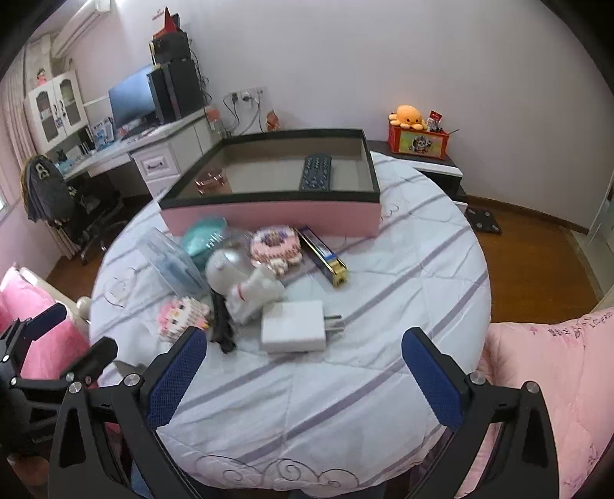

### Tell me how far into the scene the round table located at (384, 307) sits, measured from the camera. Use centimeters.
Roughly 19.9 centimeters.

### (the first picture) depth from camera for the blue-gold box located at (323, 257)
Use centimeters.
About 22.6 centimeters from the camera.

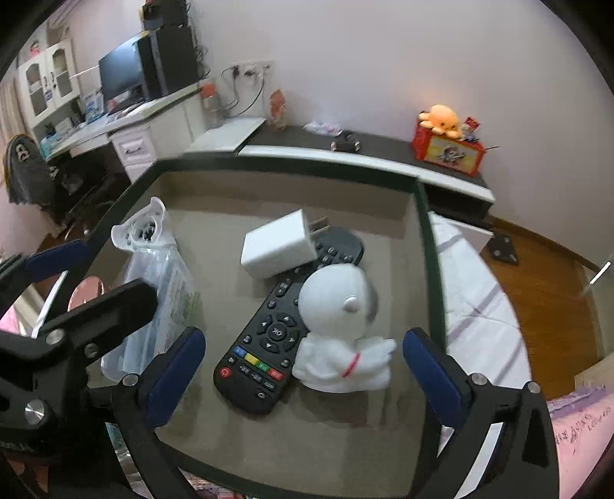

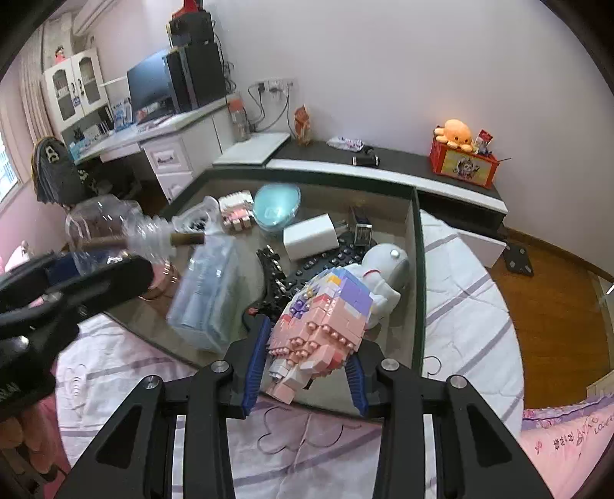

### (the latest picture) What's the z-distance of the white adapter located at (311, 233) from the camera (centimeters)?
21.8 centimeters from the camera.

